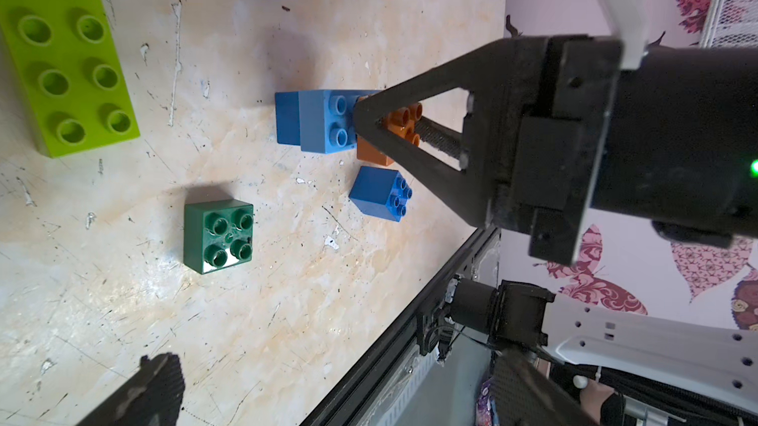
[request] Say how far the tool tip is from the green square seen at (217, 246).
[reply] 10.4 centimeters.
